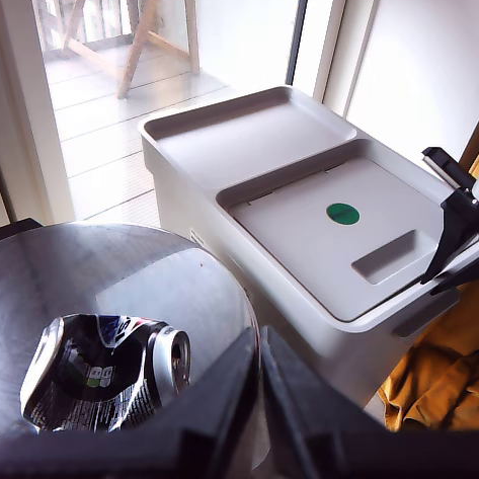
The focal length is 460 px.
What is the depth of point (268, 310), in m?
0.439
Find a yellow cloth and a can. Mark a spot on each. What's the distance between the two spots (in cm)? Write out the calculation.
Yellow cloth: pixel (457, 382), depth ~ 103.2 cm
Can: pixel (104, 372), depth ~ 32.0 cm
Gap in the image plane ~ 61.0 cm
Depth gap = 103.2 - 32.0 = 71.2 cm
Distance = sqrt(gap in the image plane**2 + depth gap**2) = sqrt(61.0**2 + 71.2**2) = 93.8 cm
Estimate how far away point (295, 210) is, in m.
0.505
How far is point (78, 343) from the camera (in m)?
0.320
